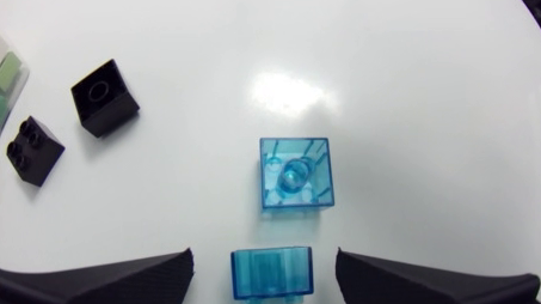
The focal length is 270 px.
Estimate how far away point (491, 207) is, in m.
0.143
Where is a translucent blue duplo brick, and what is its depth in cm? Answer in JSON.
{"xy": [296, 176], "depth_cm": 11.9}
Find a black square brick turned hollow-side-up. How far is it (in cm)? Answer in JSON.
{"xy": [105, 104], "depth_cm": 11.9}
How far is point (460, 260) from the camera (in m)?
0.134
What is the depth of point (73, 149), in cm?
13.7
